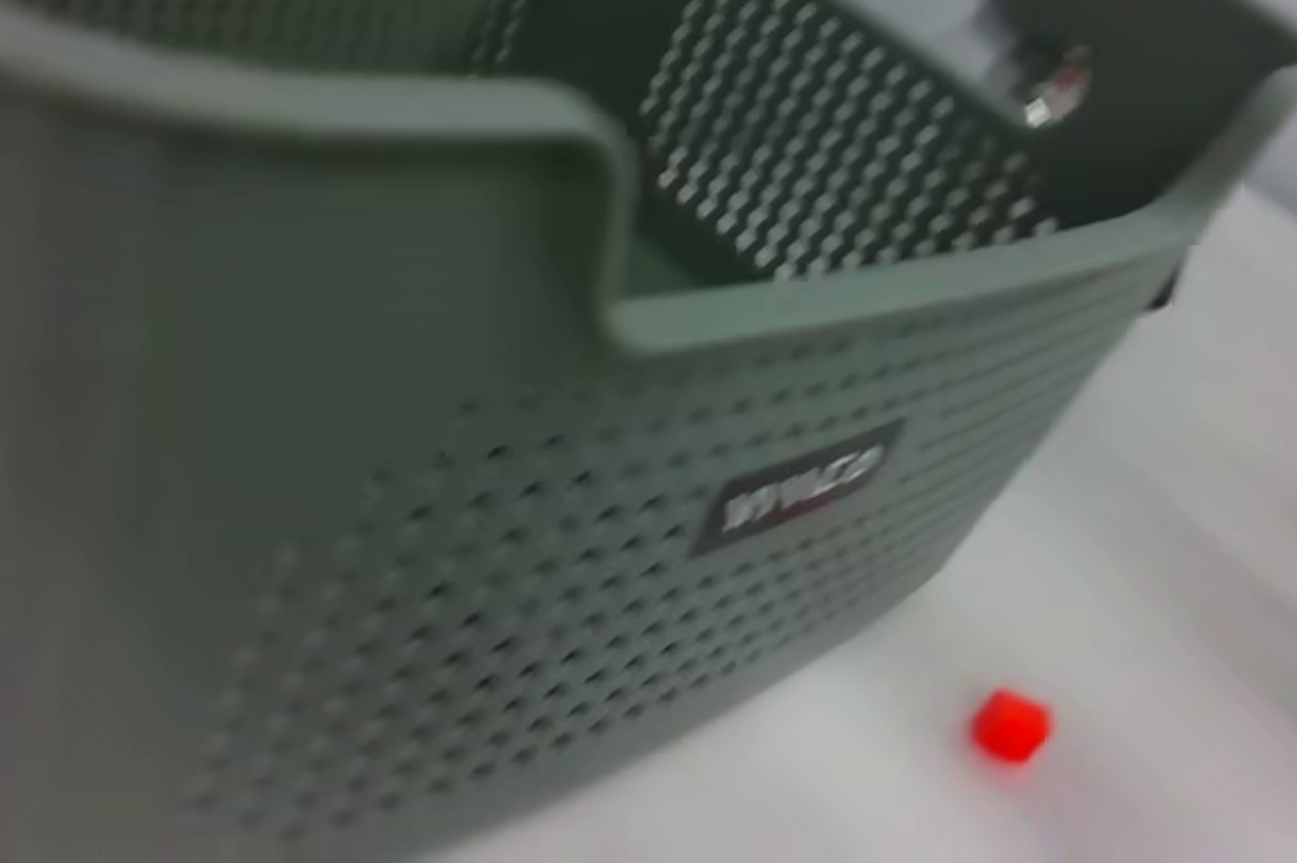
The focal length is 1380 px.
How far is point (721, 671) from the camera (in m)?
0.315
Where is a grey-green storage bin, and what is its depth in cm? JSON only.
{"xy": [546, 525], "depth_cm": 22.1}
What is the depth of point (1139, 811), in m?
0.388
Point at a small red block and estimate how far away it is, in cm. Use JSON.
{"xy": [1011, 727], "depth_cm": 37.8}
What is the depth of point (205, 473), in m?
0.169
